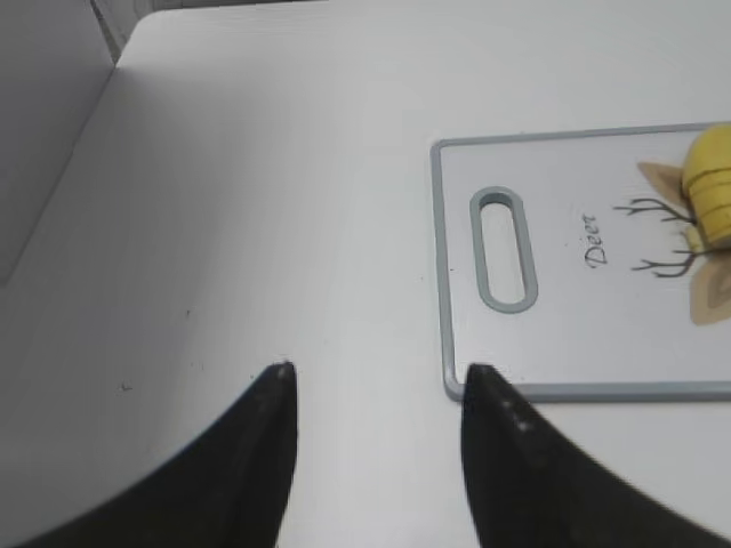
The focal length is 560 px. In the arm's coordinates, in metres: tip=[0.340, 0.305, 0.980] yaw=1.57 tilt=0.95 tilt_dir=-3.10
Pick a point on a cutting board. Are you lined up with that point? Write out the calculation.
Cutting board: pixel (597, 328)
Going straight down, the gripper lands at: (396, 546)
Error right in the picture ≈ 0.132 m
Error up in the picture ≈ 0.125 m
Picture right, in the arm's axes = (cos(yaw), sin(yaw)) = (cos(1.57), sin(1.57)) = (0.001, 1.000)
Picture up, in the arm's axes = (-sin(yaw), cos(yaw)) = (-1.000, 0.001)
Move = error right × picture right + error up × picture up = 0.132 × (0.001, 1.000) + 0.125 × (-1.000, 0.001) = (-0.125, 0.132) m
Target = tip + move = (0.340, 0.305) + (-0.125, 0.132) = (0.215, 0.437) m
Distance to move = √((-0.125)² + 0.132²) = 0.182 m
Lined up (within 0.02 m)? 0.182 ≥ 0.02, so no
